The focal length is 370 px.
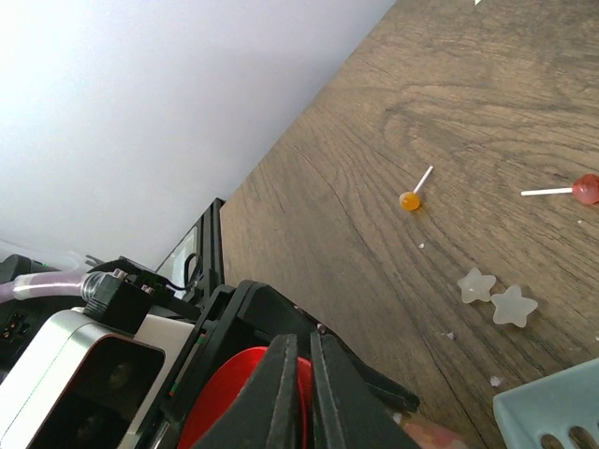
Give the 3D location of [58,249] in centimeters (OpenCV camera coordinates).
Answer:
(-44.2, 4.6, 66.8)

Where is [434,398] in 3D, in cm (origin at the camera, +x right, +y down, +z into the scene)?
(7.3, 9.3, 19.3)

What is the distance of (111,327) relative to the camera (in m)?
0.128

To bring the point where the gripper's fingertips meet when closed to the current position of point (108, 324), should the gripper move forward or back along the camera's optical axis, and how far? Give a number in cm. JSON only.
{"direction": "forward", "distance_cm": 3.2}

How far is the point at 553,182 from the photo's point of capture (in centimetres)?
20.5

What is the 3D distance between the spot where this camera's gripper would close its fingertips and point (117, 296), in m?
0.076

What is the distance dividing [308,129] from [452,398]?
0.406m

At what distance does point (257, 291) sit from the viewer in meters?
0.164

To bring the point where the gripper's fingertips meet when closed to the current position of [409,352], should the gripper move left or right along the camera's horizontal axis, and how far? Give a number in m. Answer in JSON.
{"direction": "right", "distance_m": 0.066}

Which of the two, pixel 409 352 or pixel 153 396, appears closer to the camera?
pixel 153 396

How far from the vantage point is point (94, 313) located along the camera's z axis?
0.415 ft

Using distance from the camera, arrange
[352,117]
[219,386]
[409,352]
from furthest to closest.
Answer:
[352,117] → [409,352] → [219,386]

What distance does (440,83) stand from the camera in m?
0.336

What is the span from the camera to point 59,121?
55.7 cm

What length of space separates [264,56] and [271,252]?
339 mm

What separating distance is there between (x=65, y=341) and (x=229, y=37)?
542 millimetres

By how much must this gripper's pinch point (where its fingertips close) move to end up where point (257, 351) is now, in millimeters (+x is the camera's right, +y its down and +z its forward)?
(-15, 8, 27)

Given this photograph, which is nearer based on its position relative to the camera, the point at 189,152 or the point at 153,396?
the point at 153,396

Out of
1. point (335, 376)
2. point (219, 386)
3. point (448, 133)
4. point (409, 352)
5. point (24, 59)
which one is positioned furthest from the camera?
point (24, 59)

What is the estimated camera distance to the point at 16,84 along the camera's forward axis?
520mm

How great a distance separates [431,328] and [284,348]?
0.160 meters

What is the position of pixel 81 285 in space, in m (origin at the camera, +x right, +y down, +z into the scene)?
(-0.083, 0.024, 0.139)

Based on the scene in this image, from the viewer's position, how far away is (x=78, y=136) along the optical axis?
57.5cm

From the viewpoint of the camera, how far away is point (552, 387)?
141mm

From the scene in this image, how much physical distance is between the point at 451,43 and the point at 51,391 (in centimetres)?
40.7

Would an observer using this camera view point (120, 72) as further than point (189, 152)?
No

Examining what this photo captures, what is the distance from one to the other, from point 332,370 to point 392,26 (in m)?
0.518
